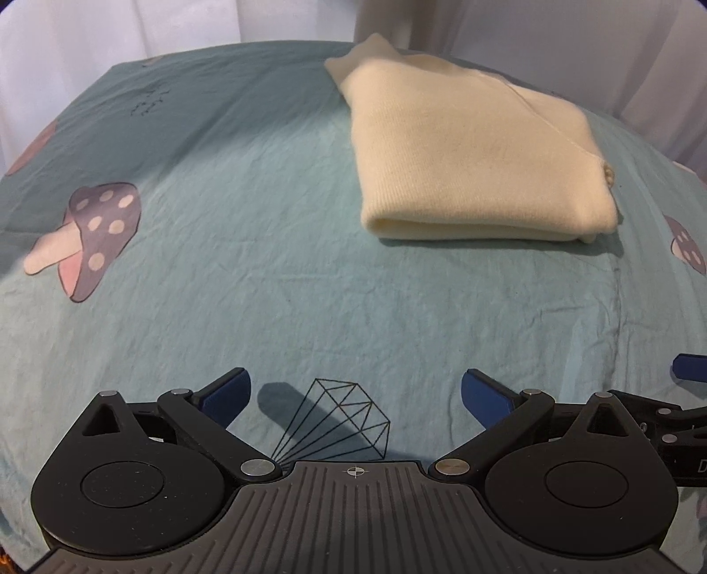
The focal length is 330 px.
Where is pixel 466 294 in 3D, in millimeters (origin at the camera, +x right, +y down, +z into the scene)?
(70, 1, 191)

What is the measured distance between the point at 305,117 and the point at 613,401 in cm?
30.6

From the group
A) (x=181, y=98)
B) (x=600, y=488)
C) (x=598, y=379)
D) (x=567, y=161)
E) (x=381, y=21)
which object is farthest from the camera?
(x=381, y=21)

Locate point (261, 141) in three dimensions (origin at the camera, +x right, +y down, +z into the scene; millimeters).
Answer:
(-77, -130, 253)

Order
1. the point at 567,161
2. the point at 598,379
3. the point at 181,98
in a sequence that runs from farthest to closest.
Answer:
the point at 181,98 → the point at 567,161 → the point at 598,379

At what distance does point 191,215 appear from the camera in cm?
21.0

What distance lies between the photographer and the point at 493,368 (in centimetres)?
17.0

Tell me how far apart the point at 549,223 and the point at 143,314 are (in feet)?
0.880

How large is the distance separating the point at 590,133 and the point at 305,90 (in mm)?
288

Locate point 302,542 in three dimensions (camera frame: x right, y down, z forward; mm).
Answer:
(-8, 40, 41)

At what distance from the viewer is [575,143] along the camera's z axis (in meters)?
0.208

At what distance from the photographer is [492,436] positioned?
7.1 cm

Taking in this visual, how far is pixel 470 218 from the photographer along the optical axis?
0.614 ft

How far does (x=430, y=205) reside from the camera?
182 millimetres

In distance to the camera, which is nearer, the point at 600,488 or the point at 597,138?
the point at 600,488

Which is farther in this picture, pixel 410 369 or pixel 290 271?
pixel 290 271

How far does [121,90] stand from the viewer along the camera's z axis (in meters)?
0.332

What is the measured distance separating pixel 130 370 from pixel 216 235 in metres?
0.103

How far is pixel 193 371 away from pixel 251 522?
5.18 inches

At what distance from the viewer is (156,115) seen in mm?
283

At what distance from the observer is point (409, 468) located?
6.2cm

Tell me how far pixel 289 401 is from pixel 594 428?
13.4cm
